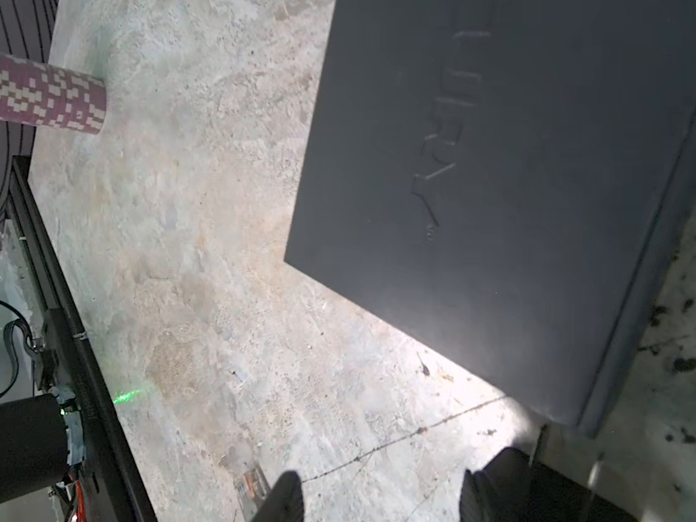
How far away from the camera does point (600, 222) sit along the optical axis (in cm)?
8.0

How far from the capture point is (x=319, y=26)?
0.550 ft

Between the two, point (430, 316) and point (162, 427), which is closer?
point (430, 316)

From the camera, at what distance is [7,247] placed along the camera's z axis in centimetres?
49.9

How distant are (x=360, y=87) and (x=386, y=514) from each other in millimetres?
134

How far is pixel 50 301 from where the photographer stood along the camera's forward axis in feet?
1.345

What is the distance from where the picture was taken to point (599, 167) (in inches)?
3.12

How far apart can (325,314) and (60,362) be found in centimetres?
30.2

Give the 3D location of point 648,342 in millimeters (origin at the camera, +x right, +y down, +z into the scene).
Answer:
(71, 18, 95)

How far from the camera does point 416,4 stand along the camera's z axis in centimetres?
10.7

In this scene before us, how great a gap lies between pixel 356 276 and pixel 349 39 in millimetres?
65

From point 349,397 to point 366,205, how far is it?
0.075 meters

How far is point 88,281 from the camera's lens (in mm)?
349

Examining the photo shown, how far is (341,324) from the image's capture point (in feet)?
0.534

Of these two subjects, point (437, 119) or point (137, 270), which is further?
point (137, 270)

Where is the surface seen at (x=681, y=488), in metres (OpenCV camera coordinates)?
(0.076, 0.049, 0.091)

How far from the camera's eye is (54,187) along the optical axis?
15.84 inches

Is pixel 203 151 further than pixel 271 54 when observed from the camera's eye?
Yes

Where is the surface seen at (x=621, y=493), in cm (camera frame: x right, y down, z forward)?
(6.7, 5.4, 10.0)

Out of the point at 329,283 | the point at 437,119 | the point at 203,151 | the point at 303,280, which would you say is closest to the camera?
the point at 437,119

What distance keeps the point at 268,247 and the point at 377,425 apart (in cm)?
8.6

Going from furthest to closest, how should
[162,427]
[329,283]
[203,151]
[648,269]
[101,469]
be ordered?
[101,469] > [162,427] > [203,151] > [329,283] > [648,269]

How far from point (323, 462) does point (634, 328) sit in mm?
131
